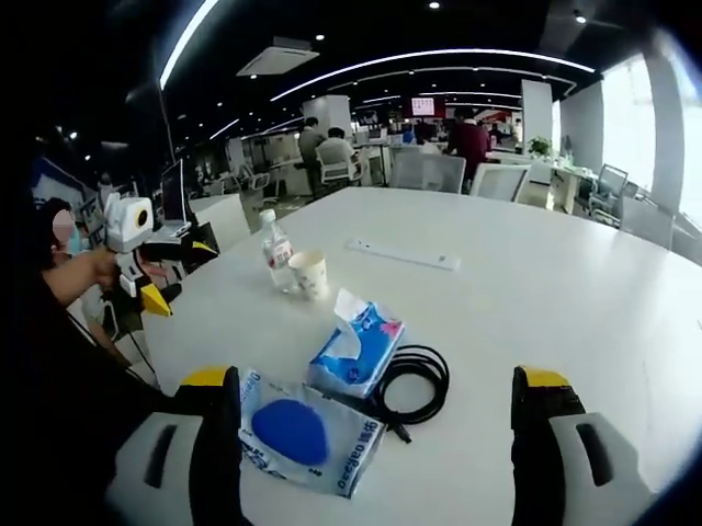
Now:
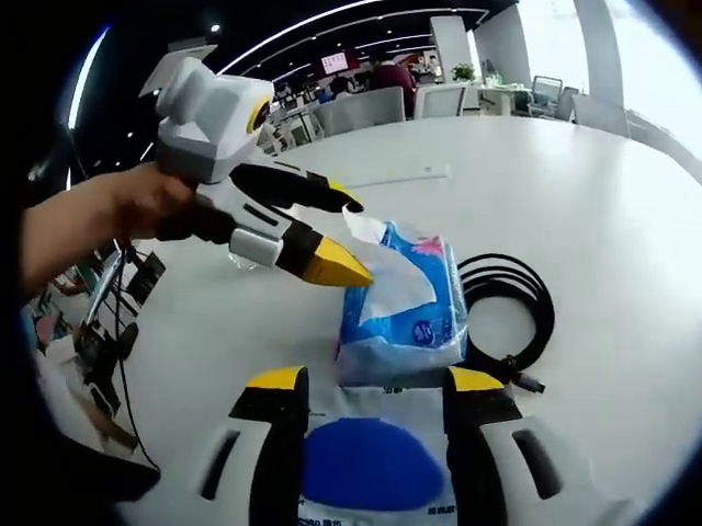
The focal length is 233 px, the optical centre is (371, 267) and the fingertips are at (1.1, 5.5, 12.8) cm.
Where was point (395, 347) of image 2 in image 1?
[331, 374]
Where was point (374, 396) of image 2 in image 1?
[316, 396]
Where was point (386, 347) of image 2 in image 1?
[328, 372]
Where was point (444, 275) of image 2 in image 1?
[382, 350]
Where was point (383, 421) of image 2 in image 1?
[314, 411]
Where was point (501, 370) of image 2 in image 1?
[389, 418]
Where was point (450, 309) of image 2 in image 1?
[373, 369]
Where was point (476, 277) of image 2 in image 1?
[412, 358]
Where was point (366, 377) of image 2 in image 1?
[315, 384]
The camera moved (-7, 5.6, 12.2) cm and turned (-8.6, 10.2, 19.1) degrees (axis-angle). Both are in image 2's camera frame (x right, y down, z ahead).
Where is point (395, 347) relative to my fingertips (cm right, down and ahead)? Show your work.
In image 1: (331, 374)
Lens distortion: small
Without the rotation = (331, 374) rotated by (8.6, -10.2, -19.1) degrees = (322, 351)
Parallax in x = 322 − 395 = -73 px
Pixels from centre = 322 − 371 = -49 px
Depth = (focal length × move right − pixels from centre × move ahead) ÷ parallax = (233 × (-7) − (-49) × 12.2) ÷ (-73) = (-1631 − (-597.8)) ÷ (-73) = -1033.2 ÷ (-73) = 14.2 cm
Right of the camera ≈ 1.5 cm
Down from the camera ≈ 5.1 cm
From the fingertips = (right, down, depth) − fingertips = (1.5, 5.1, 14.2) − (1.1, 5.5, 12.8) = (0.4, -0.4, 1.4) cm
Would the fingertips close on that exact spot? maybe
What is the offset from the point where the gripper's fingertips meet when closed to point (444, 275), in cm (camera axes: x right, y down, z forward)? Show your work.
In image 1: (382, 350)
Lens distortion: small
Without the rotation = (382, 350) rotated by (8.6, -10.2, -19.1) degrees = (361, 312)
Parallax in x = 361 − 444 = -83 px
Pixels from centre = 361 − 371 = -10 px
Depth = (focal length × move right − pixels from centre × move ahead) ÷ parallax = (233 × (-7) − (-10) × 12.2) ÷ (-83) = (-1631 − (-122)) ÷ (-83) = -1509 ÷ (-83) = 18.2 cm
Right of the camera ≈ 5.9 cm
Down from the camera ≈ 0.7 cm
From the fingertips = (right, down, depth) − fingertips = (5.9, 0.7, 18.2) − (1.1, 5.5, 12.8) = (4.8, -4.8, 5.4) cm
Would the fingertips close on that exact spot? no
